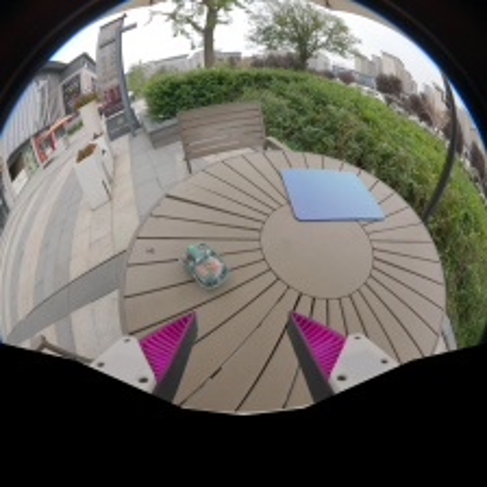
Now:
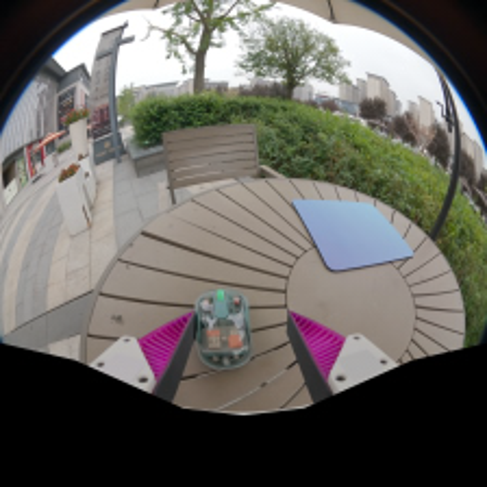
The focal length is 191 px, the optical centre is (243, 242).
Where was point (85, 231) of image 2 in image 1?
[106, 203]
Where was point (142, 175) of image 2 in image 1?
[158, 146]
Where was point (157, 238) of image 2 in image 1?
[177, 198]
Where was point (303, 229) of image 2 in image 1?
[283, 190]
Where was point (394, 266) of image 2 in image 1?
[359, 223]
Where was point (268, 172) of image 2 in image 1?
[273, 143]
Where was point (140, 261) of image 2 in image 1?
[165, 214]
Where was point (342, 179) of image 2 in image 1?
[350, 149]
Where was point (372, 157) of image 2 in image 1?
[381, 131]
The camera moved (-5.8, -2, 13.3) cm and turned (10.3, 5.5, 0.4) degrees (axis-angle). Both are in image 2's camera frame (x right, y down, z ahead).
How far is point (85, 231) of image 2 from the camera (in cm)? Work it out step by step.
Match in image 1: (106, 203)
Lens distortion: too large to triangulate
Estimated depth ≈ 150.0 cm
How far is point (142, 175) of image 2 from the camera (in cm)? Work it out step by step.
Match in image 1: (158, 146)
Lens distortion: too large to triangulate
Estimated depth ≈ 250.9 cm
